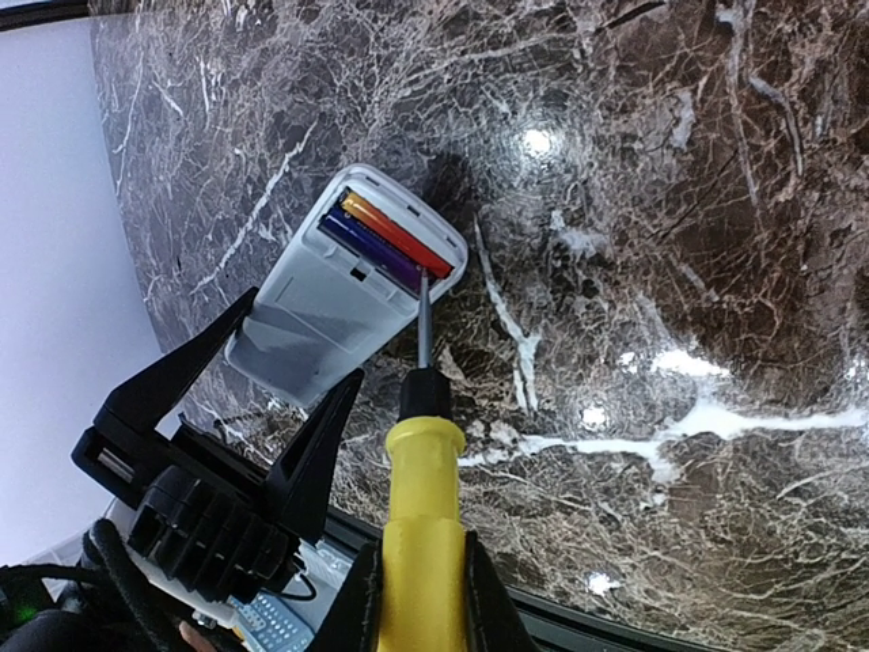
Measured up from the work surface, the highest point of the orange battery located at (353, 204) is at 33 millimetres.
